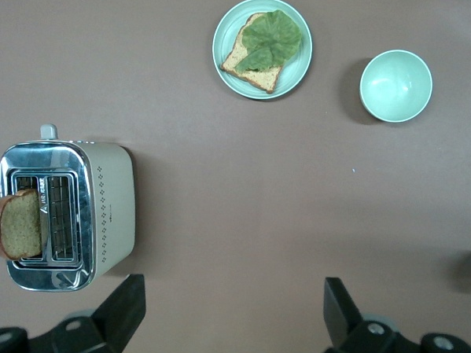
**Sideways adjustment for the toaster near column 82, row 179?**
26 centimetres left.

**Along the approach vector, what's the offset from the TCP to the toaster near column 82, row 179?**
~32 centimetres.

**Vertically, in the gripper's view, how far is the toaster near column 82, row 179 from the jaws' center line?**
3 centimetres up.

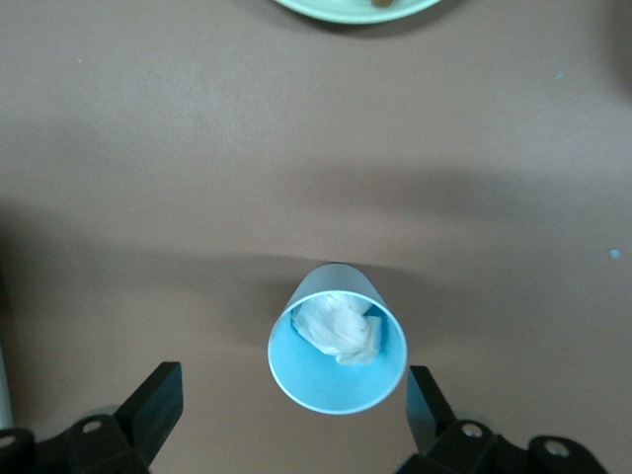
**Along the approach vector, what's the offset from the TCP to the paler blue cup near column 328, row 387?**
~7 centimetres.

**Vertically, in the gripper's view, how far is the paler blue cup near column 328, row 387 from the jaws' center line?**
4 centimetres down.

